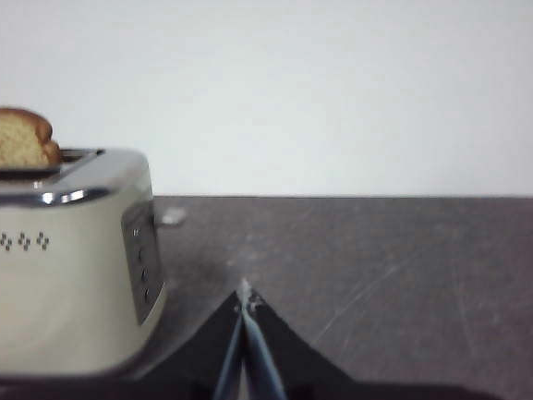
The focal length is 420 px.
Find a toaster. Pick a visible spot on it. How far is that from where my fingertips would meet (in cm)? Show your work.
Where the fingertips would meet: at (244, 300), depth ≈ 13.4 cm
Toaster: at (54, 288), depth ≈ 31.8 cm
Ahead = object depth - fingertip depth = 31.8 - 13.4 = 18.4 cm
Right of the fingertips ≈ -14.5 cm
Down from the fingertips ≈ 2.6 cm
Straight-line distance = sqrt(ahead^2 + right^2 + down^2) = sqrt(18.4^2 + (-14.5)^2 + 2.6^2) = 23.6 cm
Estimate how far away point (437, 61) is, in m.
0.672
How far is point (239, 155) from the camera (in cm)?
77.3
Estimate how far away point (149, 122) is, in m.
0.768
